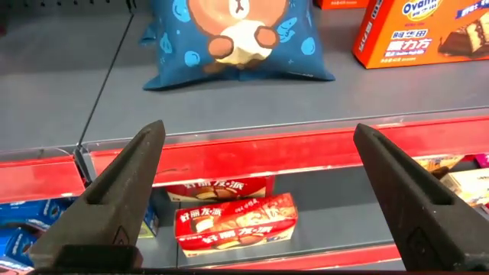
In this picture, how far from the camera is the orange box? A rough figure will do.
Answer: 26 centimeters
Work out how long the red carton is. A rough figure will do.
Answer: 23 centimeters
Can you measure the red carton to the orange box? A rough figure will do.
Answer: 40 centimeters
